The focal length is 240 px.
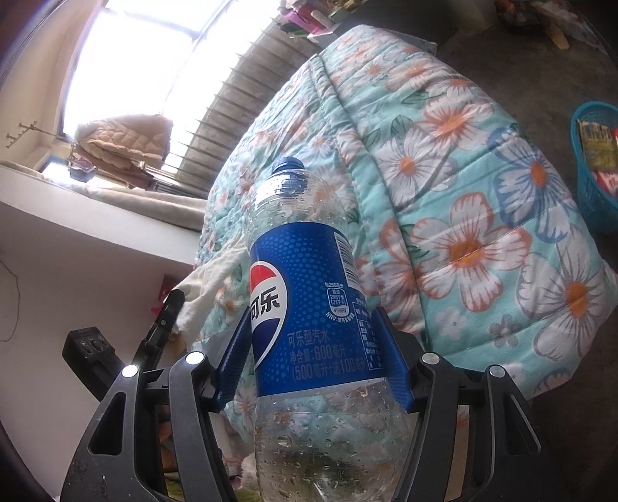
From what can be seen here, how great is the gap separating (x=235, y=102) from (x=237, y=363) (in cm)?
240.6

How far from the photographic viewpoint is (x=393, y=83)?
18.7cm

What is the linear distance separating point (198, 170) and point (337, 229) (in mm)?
2692

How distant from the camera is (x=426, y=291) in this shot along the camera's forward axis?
0.426ft

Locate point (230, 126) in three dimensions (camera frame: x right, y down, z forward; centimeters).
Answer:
(-83.7, -127.1, 201.5)

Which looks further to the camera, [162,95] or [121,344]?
[162,95]

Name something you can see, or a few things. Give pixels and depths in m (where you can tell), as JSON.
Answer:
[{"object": "empty Pepsi bottle", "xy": [309, 301], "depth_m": 0.096}, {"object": "blue basket", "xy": [597, 162]}]

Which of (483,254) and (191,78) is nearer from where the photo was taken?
(483,254)

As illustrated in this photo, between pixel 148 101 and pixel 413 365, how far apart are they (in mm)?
2661

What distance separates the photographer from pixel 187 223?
1.448 metres

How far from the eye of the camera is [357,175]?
18.9 cm

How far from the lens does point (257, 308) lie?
4.12 inches

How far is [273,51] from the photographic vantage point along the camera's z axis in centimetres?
151.7

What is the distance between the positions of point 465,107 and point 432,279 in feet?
0.438

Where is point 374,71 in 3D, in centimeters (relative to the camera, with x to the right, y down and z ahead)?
(7.2, -21.8, 21.5)

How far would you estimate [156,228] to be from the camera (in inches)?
50.02

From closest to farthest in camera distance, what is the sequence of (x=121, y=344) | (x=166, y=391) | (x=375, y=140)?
(x=166, y=391) < (x=375, y=140) < (x=121, y=344)

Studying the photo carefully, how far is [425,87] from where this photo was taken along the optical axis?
0.518ft
